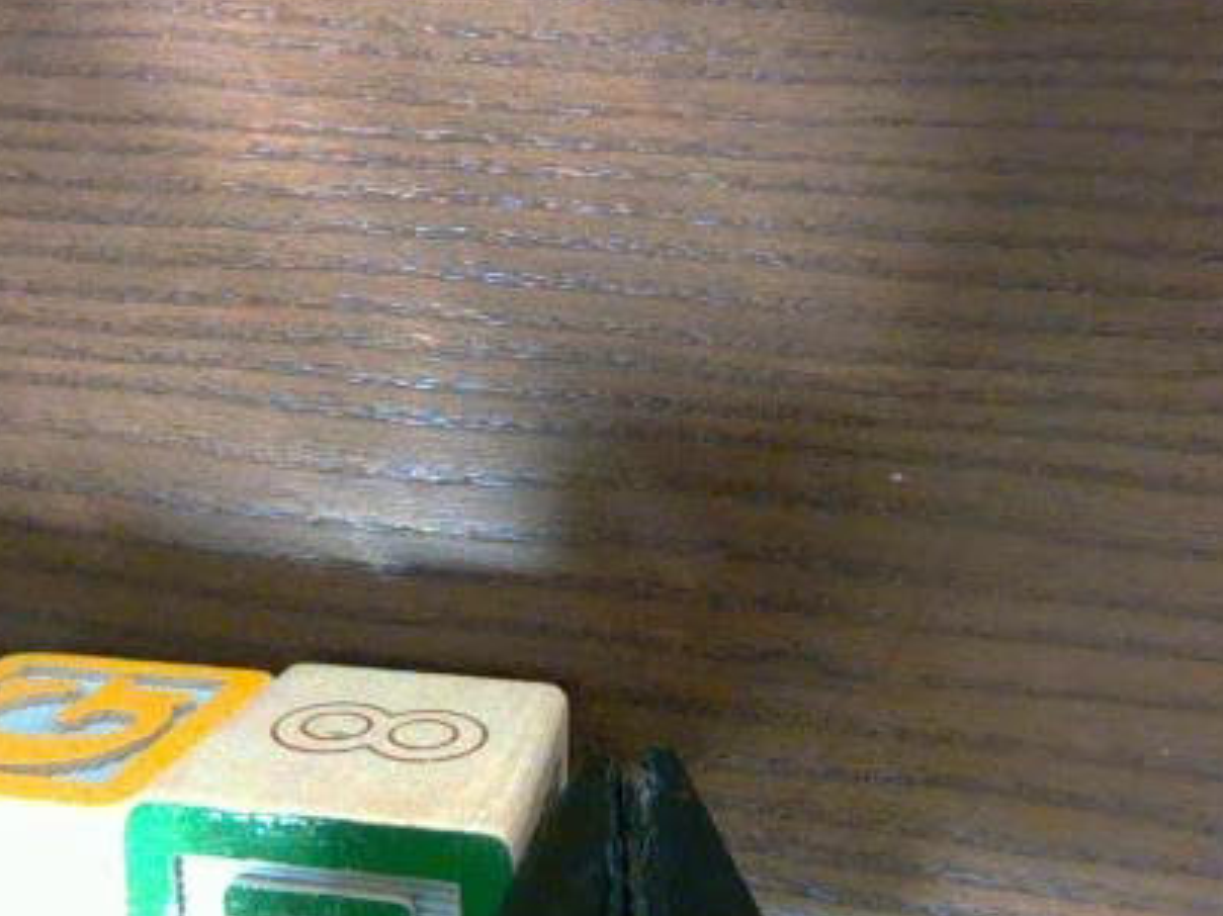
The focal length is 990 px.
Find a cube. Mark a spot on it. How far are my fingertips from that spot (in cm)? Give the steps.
Where the fingertips would meet: pixel (599, 836), depth ≈ 9.5 cm
Cube: pixel (329, 832), depth ≈ 7.4 cm
Forward = object depth - fingertip depth = 7.4 - 9.5 = -2.1 cm
Right of the fingertips ≈ -2.0 cm
Down from the fingertips ≈ -0.8 cm
Straight-line distance = √(forward² + right² + down²) = √((-2.1)² + (-2.0)² + (-0.8)²) = 3.0 cm
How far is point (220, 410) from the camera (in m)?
0.106
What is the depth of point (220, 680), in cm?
9.9
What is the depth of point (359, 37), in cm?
10.3
